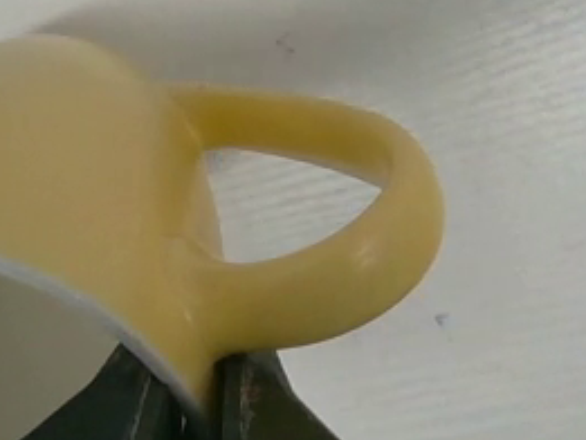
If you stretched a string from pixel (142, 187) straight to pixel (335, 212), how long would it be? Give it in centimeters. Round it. Taking depth into account, pixel (142, 187) and pixel (335, 212) are 10 centimeters apart.
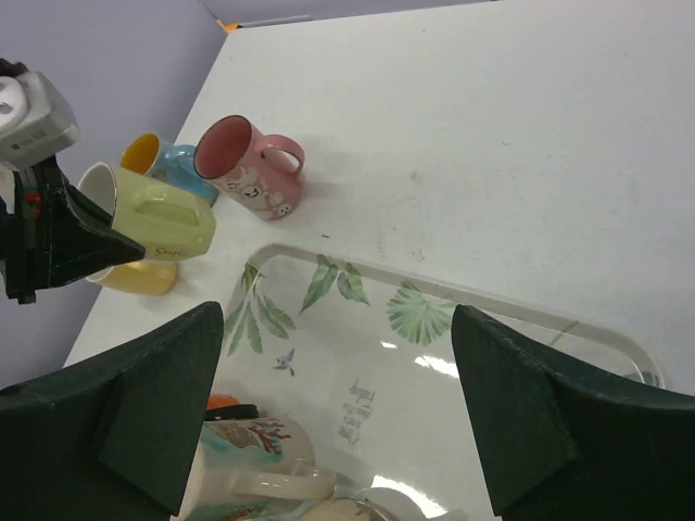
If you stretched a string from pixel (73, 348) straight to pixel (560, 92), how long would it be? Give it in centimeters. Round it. Taking depth into account, pixel (73, 348) and pixel (560, 92) are 78 centimeters apart.
